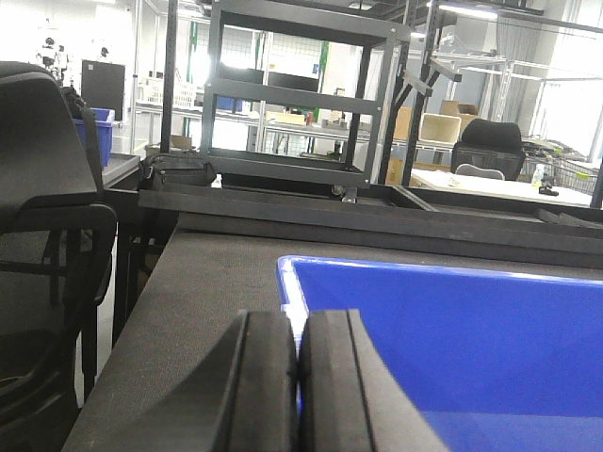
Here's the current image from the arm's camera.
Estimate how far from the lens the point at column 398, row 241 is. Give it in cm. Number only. 111.9
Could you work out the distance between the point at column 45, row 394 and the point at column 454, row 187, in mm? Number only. 2343
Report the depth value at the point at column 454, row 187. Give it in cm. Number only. 268.8
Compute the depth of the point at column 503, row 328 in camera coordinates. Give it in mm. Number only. 506
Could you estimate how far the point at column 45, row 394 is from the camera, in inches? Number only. 33.4
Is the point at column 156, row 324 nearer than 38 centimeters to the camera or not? No
